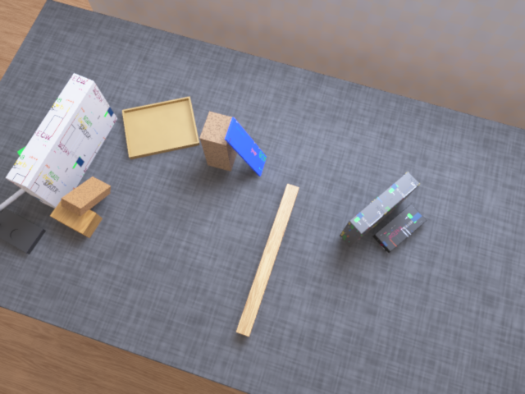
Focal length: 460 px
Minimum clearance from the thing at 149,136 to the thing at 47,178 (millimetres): 15
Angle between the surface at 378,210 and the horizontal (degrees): 1
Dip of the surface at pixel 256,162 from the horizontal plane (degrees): 66
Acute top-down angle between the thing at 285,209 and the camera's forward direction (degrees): 19
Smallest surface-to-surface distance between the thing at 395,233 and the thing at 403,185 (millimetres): 12
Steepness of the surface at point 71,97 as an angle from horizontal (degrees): 0
